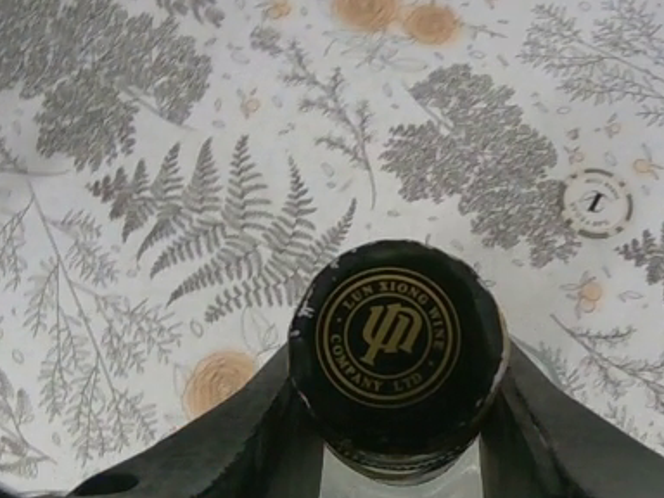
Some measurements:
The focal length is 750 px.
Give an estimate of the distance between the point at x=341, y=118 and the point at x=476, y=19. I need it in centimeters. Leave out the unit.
10.2
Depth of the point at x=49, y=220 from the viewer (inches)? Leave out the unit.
16.3
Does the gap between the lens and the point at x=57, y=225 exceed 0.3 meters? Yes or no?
yes
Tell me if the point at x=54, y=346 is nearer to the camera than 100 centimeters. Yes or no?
yes
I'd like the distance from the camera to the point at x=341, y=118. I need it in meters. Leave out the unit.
0.421
